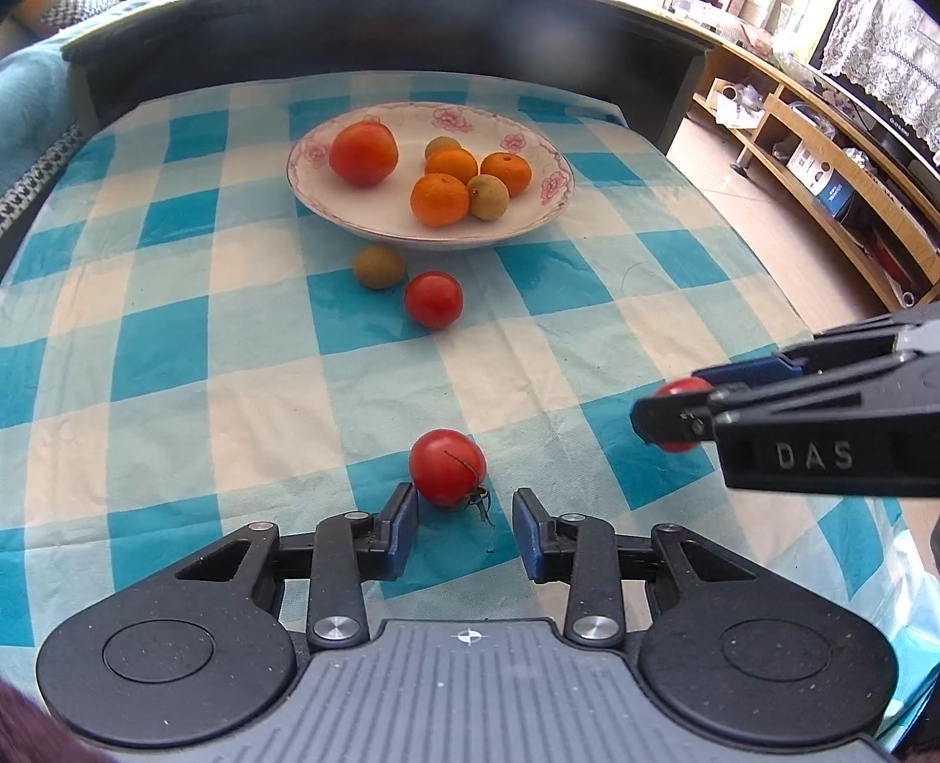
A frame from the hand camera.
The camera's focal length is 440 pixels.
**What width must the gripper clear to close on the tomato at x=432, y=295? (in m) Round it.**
0.03m

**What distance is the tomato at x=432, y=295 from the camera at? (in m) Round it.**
0.20m

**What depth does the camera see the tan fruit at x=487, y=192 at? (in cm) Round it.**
24cm

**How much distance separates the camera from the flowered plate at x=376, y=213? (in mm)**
246mm

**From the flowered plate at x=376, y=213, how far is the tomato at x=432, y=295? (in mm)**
88mm

